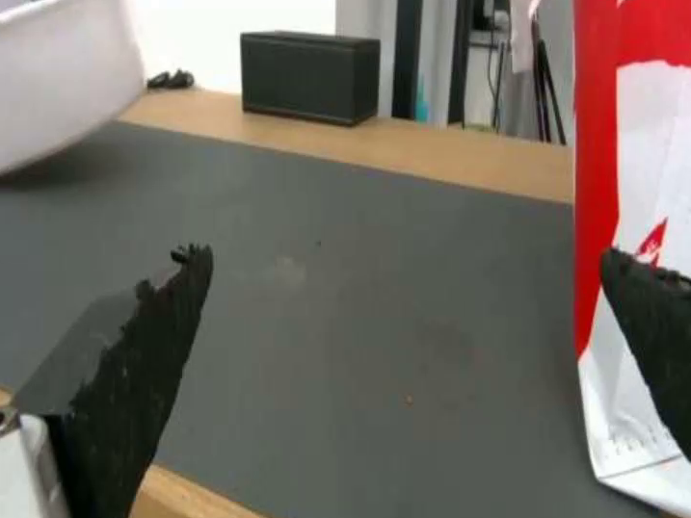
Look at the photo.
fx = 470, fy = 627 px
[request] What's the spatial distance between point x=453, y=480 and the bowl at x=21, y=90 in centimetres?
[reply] around 44.4 centimeters
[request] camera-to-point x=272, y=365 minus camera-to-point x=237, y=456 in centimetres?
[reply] around 5.5 centimeters
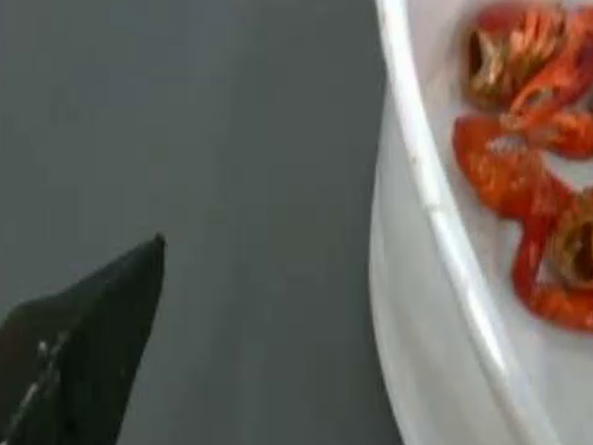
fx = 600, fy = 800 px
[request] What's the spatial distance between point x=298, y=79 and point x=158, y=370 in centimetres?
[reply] around 9.9 centimeters
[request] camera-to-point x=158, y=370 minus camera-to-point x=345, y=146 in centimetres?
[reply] around -4.2 centimeters
